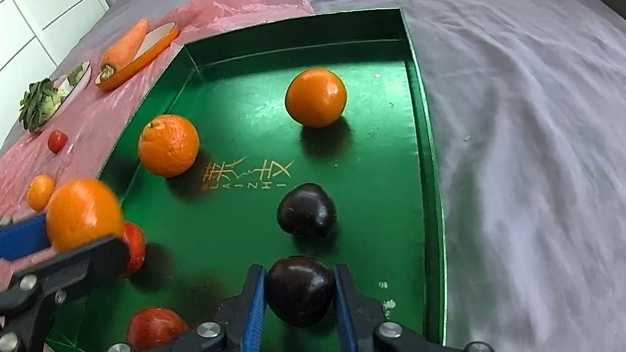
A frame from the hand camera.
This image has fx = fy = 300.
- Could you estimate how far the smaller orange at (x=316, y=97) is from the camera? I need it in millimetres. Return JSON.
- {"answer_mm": 170}
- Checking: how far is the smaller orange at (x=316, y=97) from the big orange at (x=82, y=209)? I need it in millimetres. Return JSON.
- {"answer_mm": 136}
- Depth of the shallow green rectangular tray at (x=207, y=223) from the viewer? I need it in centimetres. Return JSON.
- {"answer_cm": 17.6}
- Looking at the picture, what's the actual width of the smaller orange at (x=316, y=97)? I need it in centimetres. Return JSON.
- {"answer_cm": 3.8}
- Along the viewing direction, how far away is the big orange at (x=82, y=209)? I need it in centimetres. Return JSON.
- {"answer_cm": 10.0}
